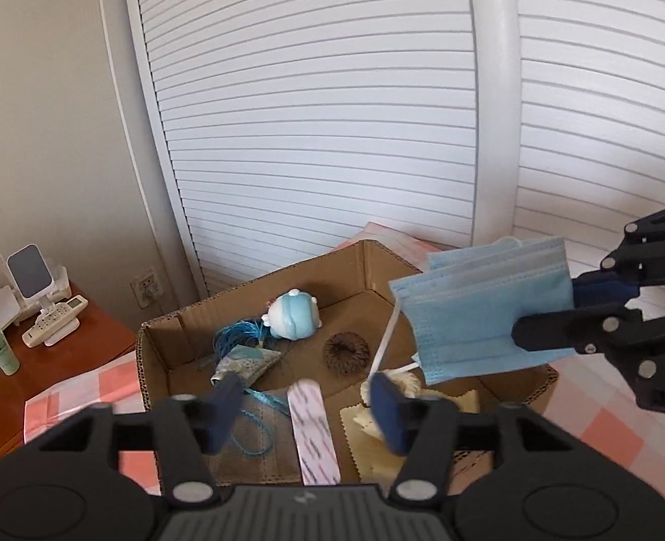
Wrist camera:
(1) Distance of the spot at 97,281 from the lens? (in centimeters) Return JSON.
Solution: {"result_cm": 81.2}
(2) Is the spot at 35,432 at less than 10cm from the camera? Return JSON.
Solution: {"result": false}
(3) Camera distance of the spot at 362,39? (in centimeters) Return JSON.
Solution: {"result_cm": 44.4}
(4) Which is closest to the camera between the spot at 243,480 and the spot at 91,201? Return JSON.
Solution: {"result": "spot at 243,480"}
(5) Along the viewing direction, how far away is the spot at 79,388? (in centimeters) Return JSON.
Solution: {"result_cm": 33.4}
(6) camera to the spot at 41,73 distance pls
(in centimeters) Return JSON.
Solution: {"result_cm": 55.2}
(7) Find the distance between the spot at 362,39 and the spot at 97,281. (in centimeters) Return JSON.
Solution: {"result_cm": 79.5}
